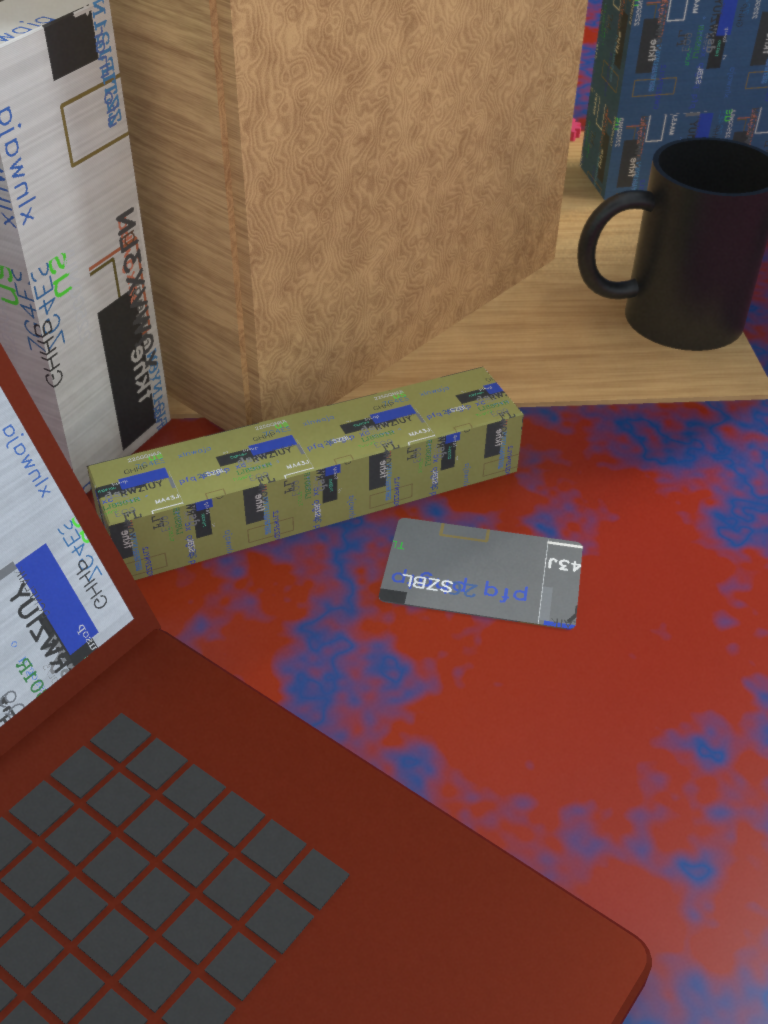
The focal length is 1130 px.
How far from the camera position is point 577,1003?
13.89 inches

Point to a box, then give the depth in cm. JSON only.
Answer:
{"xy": [305, 470], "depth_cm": 50.0}

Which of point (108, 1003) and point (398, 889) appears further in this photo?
point (398, 889)

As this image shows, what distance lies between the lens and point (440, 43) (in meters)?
0.52

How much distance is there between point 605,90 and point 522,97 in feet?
0.55

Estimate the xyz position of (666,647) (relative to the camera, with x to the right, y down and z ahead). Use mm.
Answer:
(119, 57, 476)

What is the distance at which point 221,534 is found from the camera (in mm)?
503

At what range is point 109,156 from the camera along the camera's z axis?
470 mm

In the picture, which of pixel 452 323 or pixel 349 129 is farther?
pixel 452 323

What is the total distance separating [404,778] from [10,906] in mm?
145

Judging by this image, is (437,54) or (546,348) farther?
(546,348)

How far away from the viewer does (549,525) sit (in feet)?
1.74

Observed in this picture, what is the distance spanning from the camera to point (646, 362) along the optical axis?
2.043 feet

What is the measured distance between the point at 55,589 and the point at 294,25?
0.791 feet

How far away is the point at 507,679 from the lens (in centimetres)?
46.2

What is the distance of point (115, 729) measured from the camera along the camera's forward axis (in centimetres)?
42.6

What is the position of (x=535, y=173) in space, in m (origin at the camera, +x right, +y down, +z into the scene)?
(0.086, -0.191, 0.639)

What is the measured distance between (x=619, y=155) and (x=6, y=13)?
43.5cm
